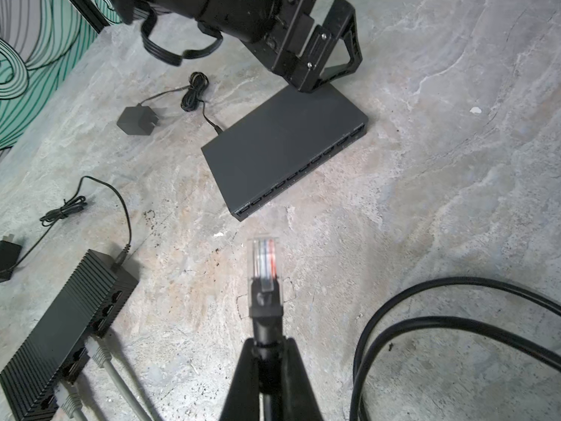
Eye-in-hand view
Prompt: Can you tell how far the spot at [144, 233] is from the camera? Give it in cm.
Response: From the lens, the spot at [144, 233] is about 30.6 centimetres away.

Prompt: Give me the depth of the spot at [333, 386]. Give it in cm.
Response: The spot at [333, 386] appears at a camera distance of 19.0 centimetres.

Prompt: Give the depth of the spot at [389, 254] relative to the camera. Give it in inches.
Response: The range from the camera to the spot at [389, 254] is 8.5 inches.

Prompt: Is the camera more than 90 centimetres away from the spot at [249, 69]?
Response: No.

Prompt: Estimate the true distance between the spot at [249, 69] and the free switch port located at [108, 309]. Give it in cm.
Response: The distance separating the spot at [249, 69] and the free switch port located at [108, 309] is roughly 34.3 centimetres.

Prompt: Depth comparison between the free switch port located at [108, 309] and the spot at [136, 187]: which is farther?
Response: Ranking the free switch port located at [108, 309] and the spot at [136, 187] by depth, the farther comes out as the spot at [136, 187].

